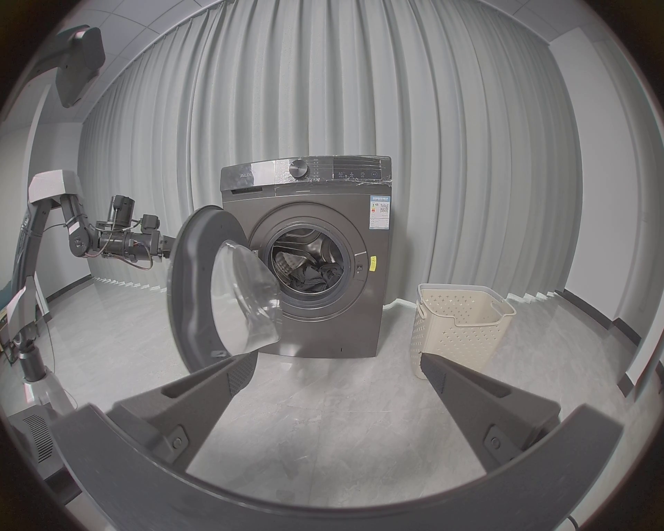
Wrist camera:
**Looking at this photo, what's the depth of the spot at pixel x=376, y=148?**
Maybe 93.2 cm.

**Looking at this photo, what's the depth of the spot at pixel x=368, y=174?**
Maybe 52.0 cm.

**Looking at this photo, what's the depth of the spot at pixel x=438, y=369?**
Maybe 8.2 cm.

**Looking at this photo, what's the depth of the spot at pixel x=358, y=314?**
Maybe 69.5 cm.

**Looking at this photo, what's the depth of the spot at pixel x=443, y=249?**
Maybe 106.6 cm.

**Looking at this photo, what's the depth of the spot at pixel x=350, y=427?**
Maybe 48.3 cm.

